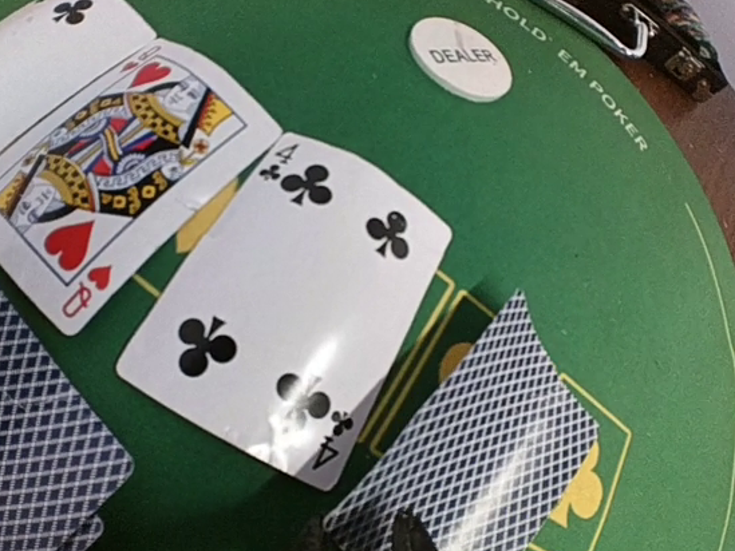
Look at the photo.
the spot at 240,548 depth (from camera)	8.8 centimetres
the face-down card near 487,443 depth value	11.4 centimetres
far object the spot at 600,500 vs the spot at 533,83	The spot at 533,83
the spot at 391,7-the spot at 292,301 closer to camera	The spot at 292,301
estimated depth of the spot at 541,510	11.3 centimetres
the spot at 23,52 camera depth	10.6 centimetres
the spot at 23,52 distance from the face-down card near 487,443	18.9 centimetres
